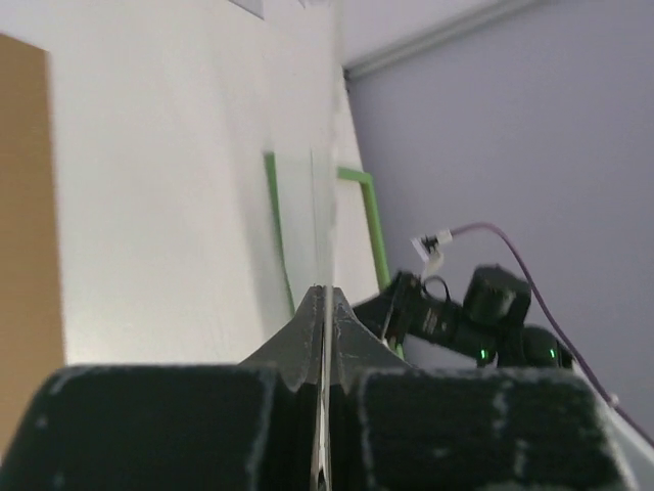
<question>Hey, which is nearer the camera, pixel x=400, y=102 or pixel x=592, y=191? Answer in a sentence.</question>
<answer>The closer one is pixel x=592, y=191.</answer>
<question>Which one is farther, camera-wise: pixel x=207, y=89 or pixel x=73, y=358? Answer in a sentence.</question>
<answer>It would be pixel x=207, y=89.</answer>
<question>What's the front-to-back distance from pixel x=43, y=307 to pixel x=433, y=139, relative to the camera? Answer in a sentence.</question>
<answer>That's about 57.9 centimetres.</answer>
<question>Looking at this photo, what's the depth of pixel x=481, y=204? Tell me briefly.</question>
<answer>Maybe 85.0 centimetres.</answer>
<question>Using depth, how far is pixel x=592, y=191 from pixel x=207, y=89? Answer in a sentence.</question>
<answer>My estimate is 70.6 centimetres.</answer>
